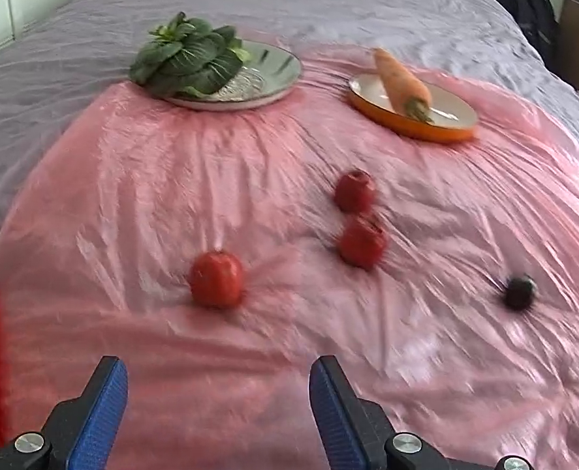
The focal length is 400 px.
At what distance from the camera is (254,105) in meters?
0.407

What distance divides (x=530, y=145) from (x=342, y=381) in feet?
1.621

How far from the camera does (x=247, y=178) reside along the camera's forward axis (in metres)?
0.296

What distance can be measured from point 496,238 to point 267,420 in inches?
9.18

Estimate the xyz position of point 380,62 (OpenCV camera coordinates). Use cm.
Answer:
(13.1, -23.2, 50.2)

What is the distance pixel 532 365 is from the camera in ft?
0.727

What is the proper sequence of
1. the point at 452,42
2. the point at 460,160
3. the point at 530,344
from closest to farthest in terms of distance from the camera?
the point at 530,344
the point at 460,160
the point at 452,42

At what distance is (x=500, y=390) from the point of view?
206 mm

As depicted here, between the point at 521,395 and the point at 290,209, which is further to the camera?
the point at 290,209

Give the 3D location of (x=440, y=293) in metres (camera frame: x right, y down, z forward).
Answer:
(0.103, 0.037, 0.256)

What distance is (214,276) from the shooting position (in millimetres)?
210

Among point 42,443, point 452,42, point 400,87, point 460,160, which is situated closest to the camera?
point 42,443

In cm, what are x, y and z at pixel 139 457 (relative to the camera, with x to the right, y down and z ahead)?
(-6.4, 10.1, 15.1)

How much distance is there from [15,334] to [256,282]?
149mm

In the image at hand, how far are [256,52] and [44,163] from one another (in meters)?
0.356

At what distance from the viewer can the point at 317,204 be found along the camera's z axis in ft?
0.982

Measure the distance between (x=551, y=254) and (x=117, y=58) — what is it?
1.784 feet

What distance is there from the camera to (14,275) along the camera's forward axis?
211 millimetres

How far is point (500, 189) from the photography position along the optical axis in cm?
34.9

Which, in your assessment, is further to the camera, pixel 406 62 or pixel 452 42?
pixel 452 42

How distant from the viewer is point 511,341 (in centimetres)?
23.4

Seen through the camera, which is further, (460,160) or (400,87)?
(400,87)

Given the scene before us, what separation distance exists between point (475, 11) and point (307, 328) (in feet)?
4.741
